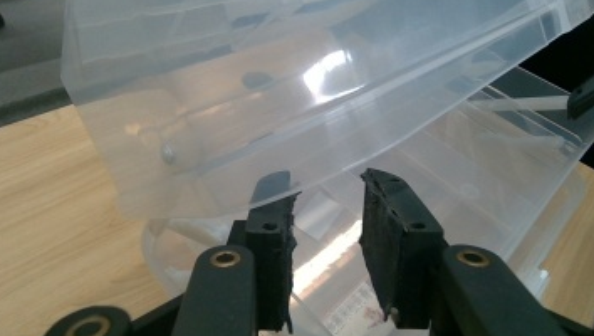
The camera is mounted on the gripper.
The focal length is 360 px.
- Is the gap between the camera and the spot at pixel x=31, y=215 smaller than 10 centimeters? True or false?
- False
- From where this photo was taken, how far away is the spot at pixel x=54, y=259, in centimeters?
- It's about 28.9 centimeters away.
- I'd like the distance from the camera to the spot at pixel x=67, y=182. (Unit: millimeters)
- 344 millimeters.
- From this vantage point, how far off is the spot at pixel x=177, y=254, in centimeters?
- That's 31.2 centimeters.
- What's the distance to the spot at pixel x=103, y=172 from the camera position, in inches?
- That's 14.2 inches.
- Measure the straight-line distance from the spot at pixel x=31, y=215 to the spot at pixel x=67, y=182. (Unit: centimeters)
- I get 4.5 centimeters.
